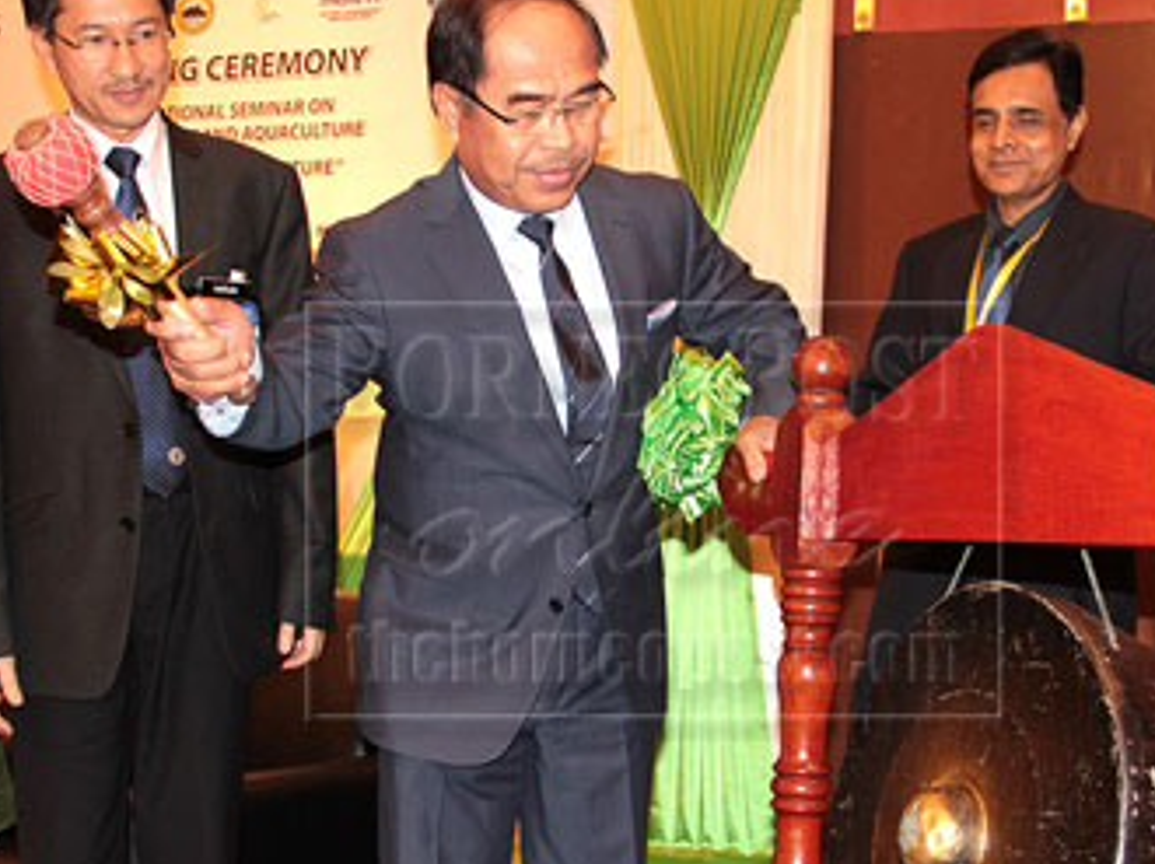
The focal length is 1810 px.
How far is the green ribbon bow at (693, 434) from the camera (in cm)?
213.5
